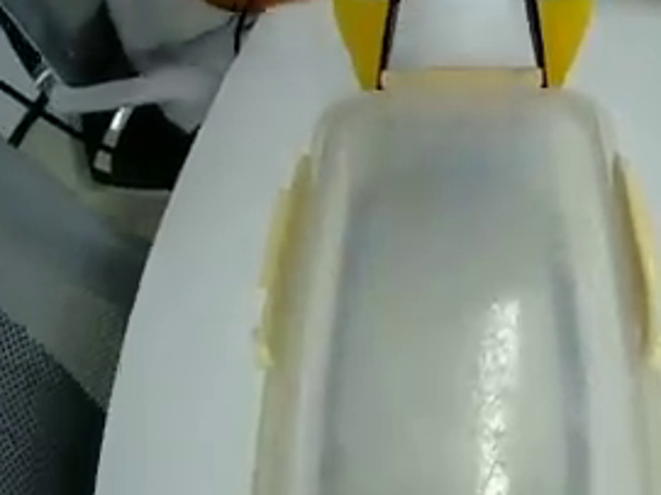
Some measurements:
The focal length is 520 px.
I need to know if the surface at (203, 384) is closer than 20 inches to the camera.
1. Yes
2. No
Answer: 1
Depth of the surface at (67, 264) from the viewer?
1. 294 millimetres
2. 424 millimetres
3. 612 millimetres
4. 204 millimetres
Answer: 1
